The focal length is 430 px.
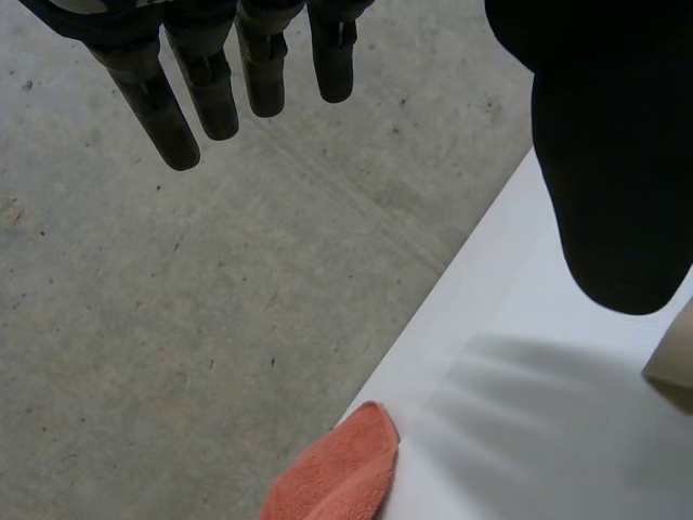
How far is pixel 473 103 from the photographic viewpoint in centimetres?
54.9

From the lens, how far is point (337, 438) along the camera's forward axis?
353 mm

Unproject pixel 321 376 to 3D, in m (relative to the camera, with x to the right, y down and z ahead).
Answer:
(-0.030, 0.127, 0.481)

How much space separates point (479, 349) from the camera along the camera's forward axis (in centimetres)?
30.5

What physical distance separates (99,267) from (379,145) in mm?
344

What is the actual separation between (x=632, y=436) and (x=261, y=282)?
38.2 centimetres

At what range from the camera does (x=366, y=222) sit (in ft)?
1.66

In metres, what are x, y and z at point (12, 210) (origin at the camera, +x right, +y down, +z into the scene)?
(-0.348, -0.055, 0.437)

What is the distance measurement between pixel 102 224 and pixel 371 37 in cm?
38.9

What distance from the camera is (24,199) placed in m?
0.44

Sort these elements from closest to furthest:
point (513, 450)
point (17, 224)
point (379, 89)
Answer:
1. point (513, 450)
2. point (17, 224)
3. point (379, 89)

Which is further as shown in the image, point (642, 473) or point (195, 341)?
point (195, 341)

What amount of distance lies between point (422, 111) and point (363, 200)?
14.2 centimetres

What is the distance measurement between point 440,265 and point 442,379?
0.22 metres

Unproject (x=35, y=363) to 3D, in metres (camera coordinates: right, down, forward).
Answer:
(-0.318, 0.102, 0.429)

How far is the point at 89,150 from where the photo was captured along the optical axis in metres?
0.46

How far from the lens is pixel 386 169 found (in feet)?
1.70

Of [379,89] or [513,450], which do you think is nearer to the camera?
[513,450]

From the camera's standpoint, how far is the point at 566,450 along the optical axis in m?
0.18

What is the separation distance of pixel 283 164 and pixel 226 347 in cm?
21.7

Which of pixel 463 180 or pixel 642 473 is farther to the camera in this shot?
pixel 463 180

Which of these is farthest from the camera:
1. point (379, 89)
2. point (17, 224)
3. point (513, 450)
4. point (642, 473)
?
point (379, 89)

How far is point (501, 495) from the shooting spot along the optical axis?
0.19 metres
